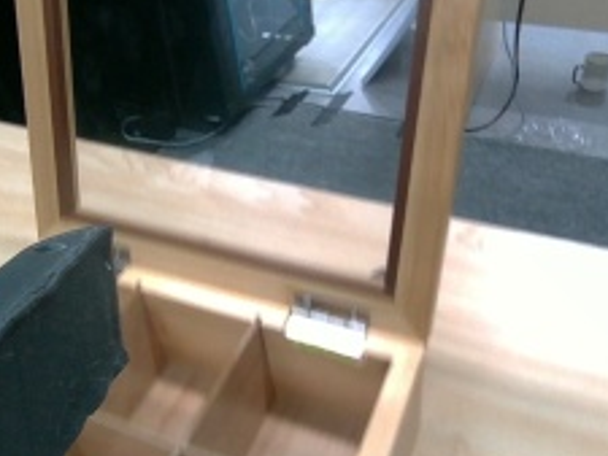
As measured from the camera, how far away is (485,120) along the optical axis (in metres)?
1.668

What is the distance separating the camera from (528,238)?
40.5 centimetres

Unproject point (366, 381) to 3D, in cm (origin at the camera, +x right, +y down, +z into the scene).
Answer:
(3.0, 7.4, 28.1)

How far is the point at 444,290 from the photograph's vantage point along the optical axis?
0.380m

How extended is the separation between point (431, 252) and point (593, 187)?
1.337 metres

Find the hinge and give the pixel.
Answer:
(328, 330)

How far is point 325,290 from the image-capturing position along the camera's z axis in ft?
0.924

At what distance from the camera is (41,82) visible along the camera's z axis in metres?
0.297

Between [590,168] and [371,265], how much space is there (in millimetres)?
1387

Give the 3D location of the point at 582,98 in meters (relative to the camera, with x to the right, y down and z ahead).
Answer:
(0.832, -0.387, 1.697)

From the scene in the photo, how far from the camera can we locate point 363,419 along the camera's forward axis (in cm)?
29.9

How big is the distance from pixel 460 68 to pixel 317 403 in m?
0.185

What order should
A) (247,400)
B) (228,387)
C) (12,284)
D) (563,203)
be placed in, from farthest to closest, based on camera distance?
1. (563,203)
2. (247,400)
3. (228,387)
4. (12,284)

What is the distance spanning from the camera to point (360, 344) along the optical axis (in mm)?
272

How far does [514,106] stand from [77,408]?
179.3cm

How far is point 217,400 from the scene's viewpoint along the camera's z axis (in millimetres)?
267

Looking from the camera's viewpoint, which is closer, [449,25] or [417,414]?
[449,25]

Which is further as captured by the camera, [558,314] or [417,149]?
[558,314]
